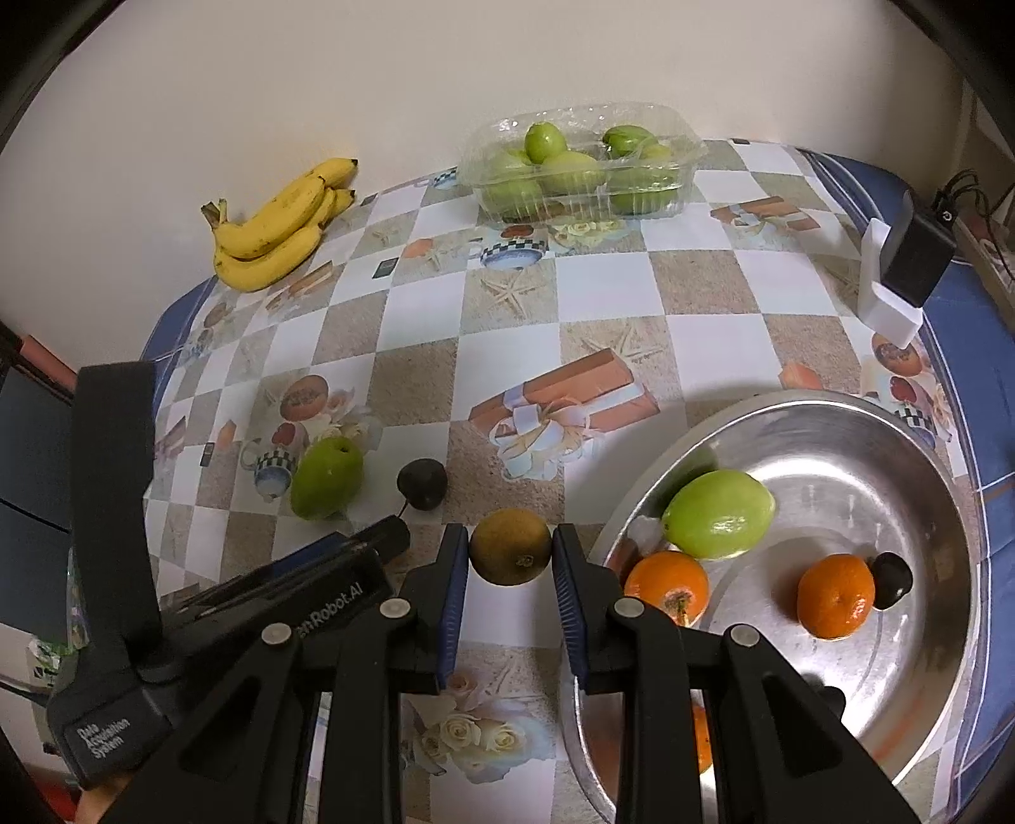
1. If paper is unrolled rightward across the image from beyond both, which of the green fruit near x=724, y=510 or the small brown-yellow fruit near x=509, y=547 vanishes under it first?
the small brown-yellow fruit
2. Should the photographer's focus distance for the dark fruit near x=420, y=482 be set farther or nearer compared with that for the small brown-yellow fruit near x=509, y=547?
farther
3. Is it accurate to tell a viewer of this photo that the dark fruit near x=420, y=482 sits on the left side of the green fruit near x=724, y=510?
yes
